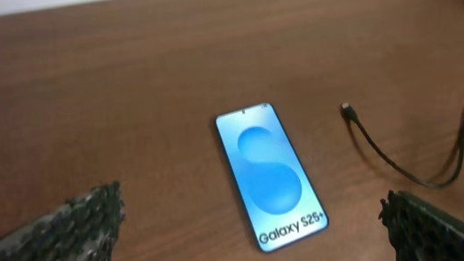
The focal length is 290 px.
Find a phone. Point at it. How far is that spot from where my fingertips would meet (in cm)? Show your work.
Where the fingertips would meet: pixel (255, 203), depth ≈ 9.5 cm
Phone: pixel (282, 204), depth ≈ 29.4 cm
Forward = object depth − fingertip depth = 29.4 − 9.5 = 19.9 cm
Right of the fingertips ≈ 2.5 cm
Down from the fingertips ≈ 7.1 cm
Distance = √(forward² + right² + down²) = √(19.9² + 2.5² + 7.1²) = 21.3 cm
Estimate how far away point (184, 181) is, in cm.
30.6
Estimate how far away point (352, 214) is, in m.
0.30
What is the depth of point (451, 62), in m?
0.45
